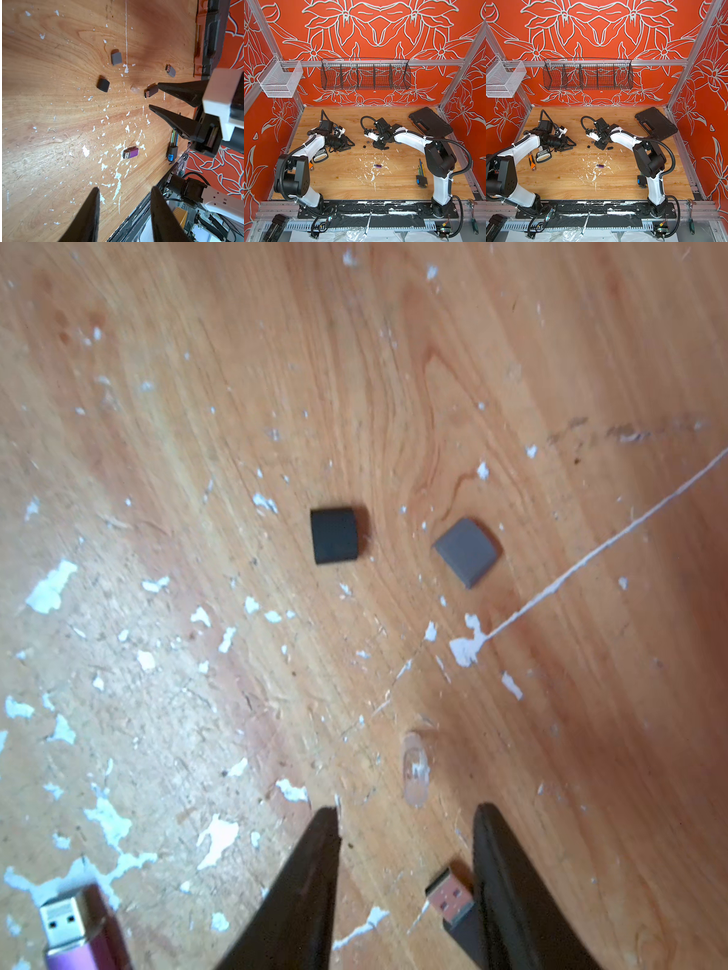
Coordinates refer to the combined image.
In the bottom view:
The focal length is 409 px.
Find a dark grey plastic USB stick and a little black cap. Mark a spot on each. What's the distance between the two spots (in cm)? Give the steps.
Dark grey plastic USB stick: pixel (452, 910), depth ~ 14.3 cm
Little black cap: pixel (336, 534), depth ~ 13.4 cm
Difference across the image ~ 12.8 cm
Depth difference = 14.3 - 13.4 = 0.9 cm
Straight-line distance = sqrt(difference across the image**2 + depth difference**2) = sqrt(12.8**2 + 0.9**2) = 12.8 cm
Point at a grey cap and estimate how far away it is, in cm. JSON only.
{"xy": [468, 550], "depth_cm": 13.9}
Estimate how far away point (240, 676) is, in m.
0.141
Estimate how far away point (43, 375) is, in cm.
13.4
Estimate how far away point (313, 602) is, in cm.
14.2
